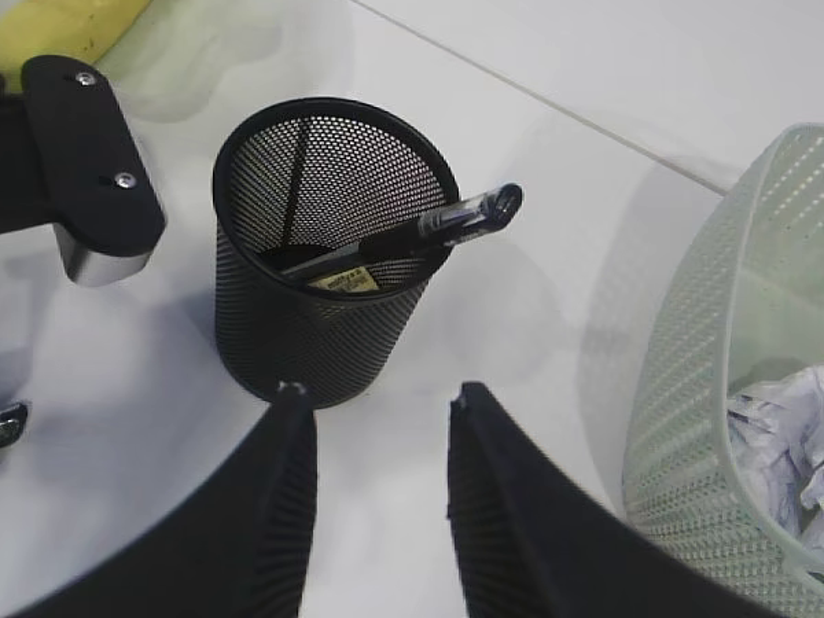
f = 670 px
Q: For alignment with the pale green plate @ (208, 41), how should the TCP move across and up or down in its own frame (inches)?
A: Move the gripper 3.6in to the left and 1.1in up.
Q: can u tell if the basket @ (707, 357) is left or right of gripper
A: Right, no doubt.
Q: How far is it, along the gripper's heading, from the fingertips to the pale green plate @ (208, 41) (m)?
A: The pale green plate @ (208, 41) is 0.304m ahead.
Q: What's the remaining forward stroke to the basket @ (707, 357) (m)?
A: 0.104m forward.
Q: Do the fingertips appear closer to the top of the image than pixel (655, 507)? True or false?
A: True.
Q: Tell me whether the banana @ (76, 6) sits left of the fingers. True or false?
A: True.
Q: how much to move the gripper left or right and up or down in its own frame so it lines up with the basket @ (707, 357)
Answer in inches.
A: In the tool frame, pointing the fingers straight at the basket @ (707, 357) calls for a shift of 4.7in to the right and 2.3in down.
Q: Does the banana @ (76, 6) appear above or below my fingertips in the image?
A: In the image, the banana @ (76, 6) is above the fingertips.
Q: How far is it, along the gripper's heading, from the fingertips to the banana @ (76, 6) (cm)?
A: Looks like 25.5cm.
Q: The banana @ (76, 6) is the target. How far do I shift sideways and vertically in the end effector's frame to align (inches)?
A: Aligning the claw with the banana @ (76, 6) in the gripper frame takes 5.6in to the left and 2.0in up.
